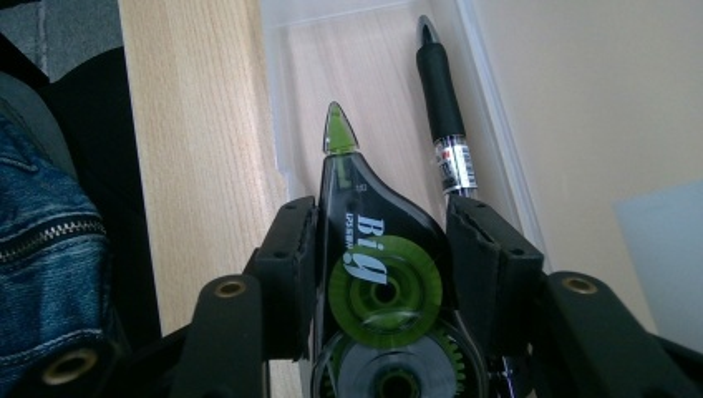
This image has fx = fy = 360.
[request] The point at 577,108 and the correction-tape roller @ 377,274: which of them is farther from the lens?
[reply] the point at 577,108
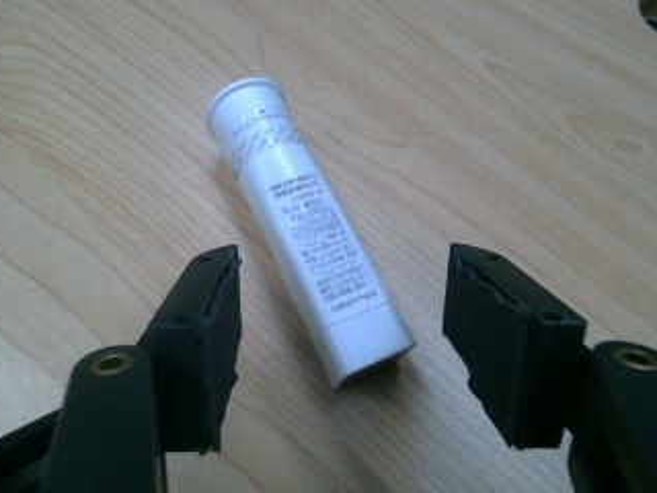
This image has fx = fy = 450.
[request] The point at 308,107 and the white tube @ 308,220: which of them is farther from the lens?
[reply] the point at 308,107
